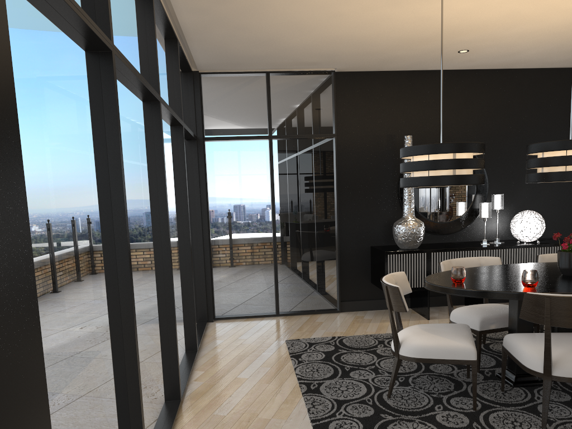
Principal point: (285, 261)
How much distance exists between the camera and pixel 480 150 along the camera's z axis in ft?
10.1

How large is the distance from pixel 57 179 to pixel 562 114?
597 centimetres

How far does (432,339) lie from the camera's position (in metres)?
3.20

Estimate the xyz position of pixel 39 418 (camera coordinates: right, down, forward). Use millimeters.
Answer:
(-529, 337, 1060)

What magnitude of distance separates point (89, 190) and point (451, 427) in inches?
92.6

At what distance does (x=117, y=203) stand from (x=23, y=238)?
1.12 meters

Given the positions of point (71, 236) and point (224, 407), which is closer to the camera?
point (71, 236)

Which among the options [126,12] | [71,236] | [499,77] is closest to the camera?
[71,236]

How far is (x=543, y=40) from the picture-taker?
15.1 ft

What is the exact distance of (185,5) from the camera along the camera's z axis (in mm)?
3452

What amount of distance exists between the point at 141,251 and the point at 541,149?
2613mm

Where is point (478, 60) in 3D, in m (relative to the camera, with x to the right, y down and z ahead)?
(2.05, -2.14, 5.24)

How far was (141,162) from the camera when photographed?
2.75 m

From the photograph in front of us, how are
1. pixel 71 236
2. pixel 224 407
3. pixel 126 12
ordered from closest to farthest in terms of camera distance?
pixel 71 236 → pixel 126 12 → pixel 224 407

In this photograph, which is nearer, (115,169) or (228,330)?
(115,169)

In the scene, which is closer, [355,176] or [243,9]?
[243,9]

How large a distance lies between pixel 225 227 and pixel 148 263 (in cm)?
280

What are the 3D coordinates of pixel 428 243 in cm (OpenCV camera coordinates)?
(168, -22, 583)

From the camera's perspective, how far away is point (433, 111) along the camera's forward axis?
563 cm

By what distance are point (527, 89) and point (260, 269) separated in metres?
3.72

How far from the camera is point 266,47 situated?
449 centimetres

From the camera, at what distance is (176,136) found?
4.18 metres

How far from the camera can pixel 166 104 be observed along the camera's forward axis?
338 centimetres
